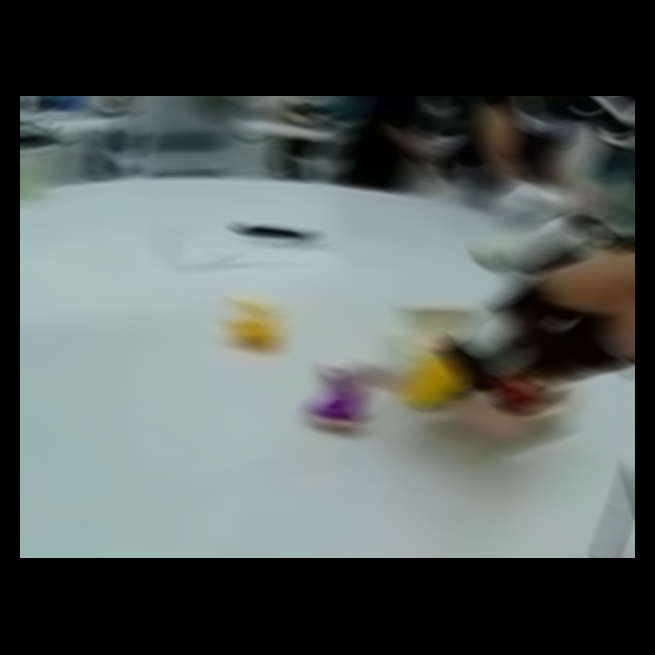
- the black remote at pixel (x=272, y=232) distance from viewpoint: 74.1 centimeters
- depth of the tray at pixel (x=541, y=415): 44.6 centimeters
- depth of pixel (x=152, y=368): 38.7 centimeters
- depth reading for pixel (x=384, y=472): 33.1 centimeters
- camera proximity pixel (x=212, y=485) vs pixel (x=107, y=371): pixel (x=212, y=485)
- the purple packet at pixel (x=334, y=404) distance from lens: 36.9 centimeters
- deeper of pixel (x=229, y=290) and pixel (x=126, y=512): pixel (x=229, y=290)
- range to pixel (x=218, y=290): 54.5 centimeters
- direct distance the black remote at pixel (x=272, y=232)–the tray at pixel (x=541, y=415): 49.8 centimeters
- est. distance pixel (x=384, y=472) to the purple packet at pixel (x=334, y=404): 7.1 centimeters
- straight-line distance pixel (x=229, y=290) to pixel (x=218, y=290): 1.4 centimeters
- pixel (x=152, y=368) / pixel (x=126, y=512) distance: 16.0 centimeters
